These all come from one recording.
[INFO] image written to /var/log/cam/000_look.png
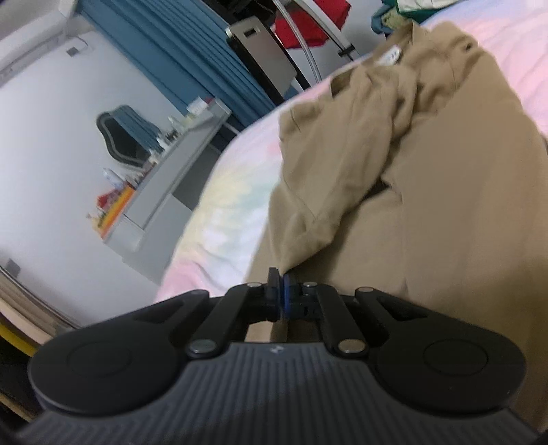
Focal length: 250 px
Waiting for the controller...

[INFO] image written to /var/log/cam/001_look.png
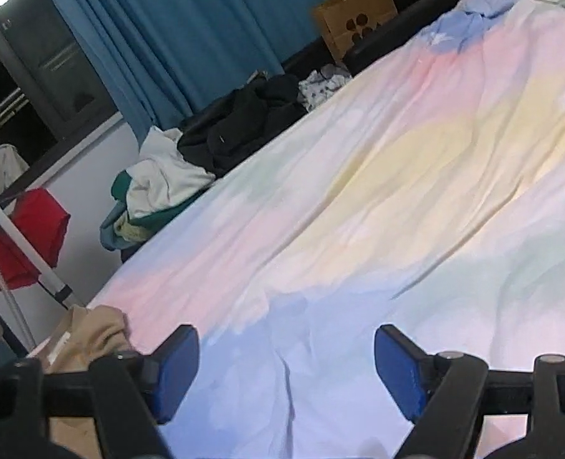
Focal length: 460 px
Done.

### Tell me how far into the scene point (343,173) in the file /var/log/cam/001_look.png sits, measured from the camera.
0.58m.

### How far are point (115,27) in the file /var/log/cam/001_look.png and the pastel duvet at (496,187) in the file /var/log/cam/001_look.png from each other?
1.59m.

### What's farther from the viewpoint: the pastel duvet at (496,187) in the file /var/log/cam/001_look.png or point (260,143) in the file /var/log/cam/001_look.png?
Point (260,143) in the file /var/log/cam/001_look.png.

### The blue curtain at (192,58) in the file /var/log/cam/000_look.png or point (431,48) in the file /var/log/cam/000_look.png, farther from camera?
The blue curtain at (192,58) in the file /var/log/cam/000_look.png.

